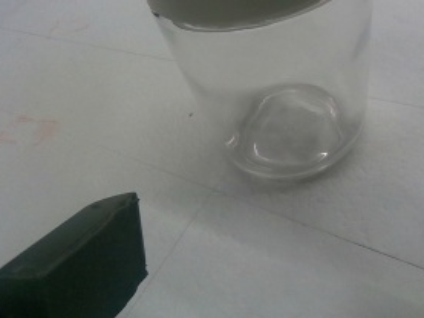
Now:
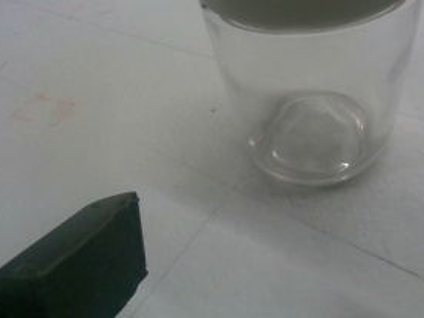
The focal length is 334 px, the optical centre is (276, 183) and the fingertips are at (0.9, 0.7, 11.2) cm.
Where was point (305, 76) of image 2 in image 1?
[271, 71]
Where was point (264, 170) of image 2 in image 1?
[242, 169]
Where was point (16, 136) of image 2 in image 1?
[0, 159]
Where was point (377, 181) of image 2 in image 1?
[355, 168]
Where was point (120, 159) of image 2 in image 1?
[101, 172]
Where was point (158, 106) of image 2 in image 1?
[136, 116]
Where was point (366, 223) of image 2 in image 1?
[346, 212]
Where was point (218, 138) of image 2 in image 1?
[196, 141]
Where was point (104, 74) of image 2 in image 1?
[83, 89]
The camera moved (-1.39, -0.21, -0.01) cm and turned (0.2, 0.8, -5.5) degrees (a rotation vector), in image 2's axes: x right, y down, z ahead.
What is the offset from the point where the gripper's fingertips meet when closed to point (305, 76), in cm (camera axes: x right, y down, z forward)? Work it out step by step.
Same point in image 1: (271, 71)
Lens distortion: small
Corrected for the turn = (271, 71) rotated by (-0.2, -0.8, 5.5) degrees = (277, 72)
Disparity in x = 277 - 305 = -28 px
Pixels from centre = 277 - 276 = 1 px
Depth = (focal length * move right - pixels from centre * move ahead) / disparity = (334 * (-1.39) - 1 * (-0.01)) / (-28) = (-464.26 - (-0.01)) / (-28) = -464.25 / (-28) = 16.6 cm
Right of the camera = (x - centre x) * depth / focal length = (305 - 276) * 16.6 / 334 = 1.4 cm
Down from the camera = (y - centre y) * depth / focal length = (76 - 183) * 16.6 / 334 = -5.3 cm
From the fingertips = (right, down, depth) - fingertips = (1.4, -5.3, 16.6) - (0.9, 0.7, 11.2) = (0.5, -6.0, 5.4) cm
Between the fingers? no
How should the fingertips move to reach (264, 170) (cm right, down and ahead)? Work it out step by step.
Same point in image 1: (242, 169)
Lens distortion: small
Corrected for the turn = (242, 169) rotated by (-0.2, -0.8, 5.5) degrees = (239, 167)
Disparity in x = 239 - 264 = -25 px
Pixels from centre = 239 - 276 = -37 px
Depth = (focal length * move right - pixels from centre * move ahead) / disparity = (334 * (-1.39) - (-37) * (-0.01)) / (-25) = (-464.26 - 0.37) / (-25) = -464.63 / (-25) = 18.6 cm
Right of the camera = (x - centre x) * depth / focal length = (264 - 276) * 18.6 / 334 = -0.7 cm
Down from the camera = (y - centre y) * depth / focal length = (170 - 183) * 18.6 / 334 = -0.7 cm
From the fingertips = (right, down, depth) - fingertips = (-0.7, -0.7, 18.6) - (0.9, 0.7, 11.2) = (-1.6, -1.4, 7.4) cm
Between the fingers? no
